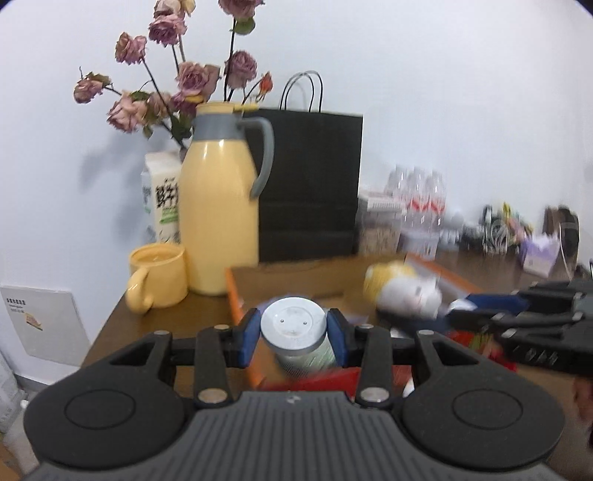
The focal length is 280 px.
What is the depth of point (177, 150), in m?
0.491
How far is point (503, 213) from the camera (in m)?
0.789
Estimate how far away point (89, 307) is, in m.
0.677
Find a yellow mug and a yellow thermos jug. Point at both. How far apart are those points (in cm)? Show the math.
Yellow mug: at (157, 283), depth ≈ 38.0 cm
Yellow thermos jug: at (221, 189), depth ≈ 39.9 cm
Gap across the image ≈ 17.1 cm
Depth gap = 39.9 − 38.0 = 1.9 cm
Total distance = √(gap across the image² + depth gap²) = √(17.1² + 1.9²) = 17.2 cm
